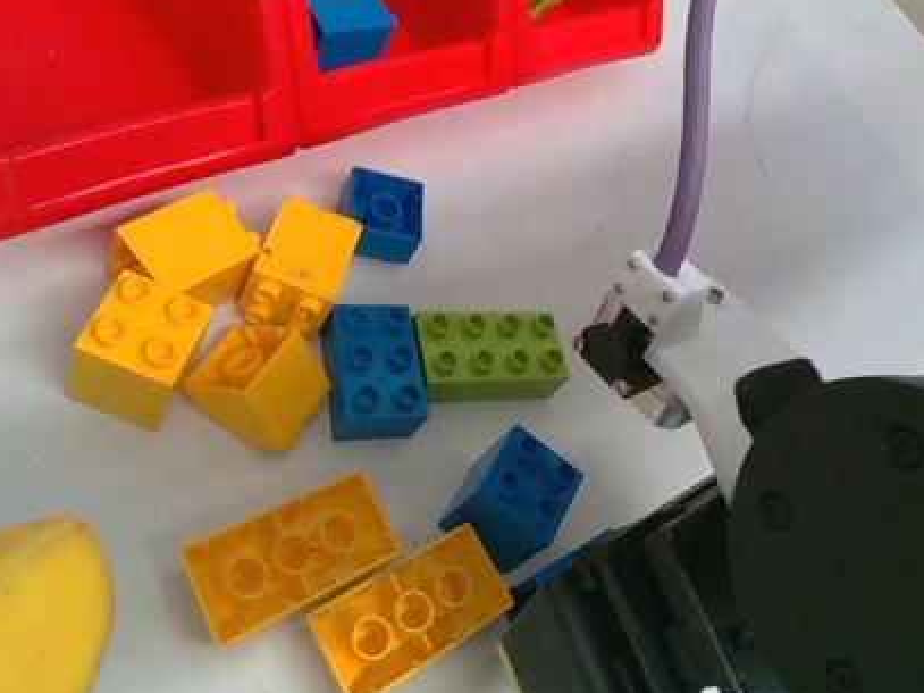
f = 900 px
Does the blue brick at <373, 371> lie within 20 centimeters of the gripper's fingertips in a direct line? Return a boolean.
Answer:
false
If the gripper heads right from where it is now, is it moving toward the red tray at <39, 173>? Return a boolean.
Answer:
false
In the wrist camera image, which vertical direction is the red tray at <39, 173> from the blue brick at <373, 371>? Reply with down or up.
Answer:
up
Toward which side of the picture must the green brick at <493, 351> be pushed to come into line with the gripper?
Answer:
right
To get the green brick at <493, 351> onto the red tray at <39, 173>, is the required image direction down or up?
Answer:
up
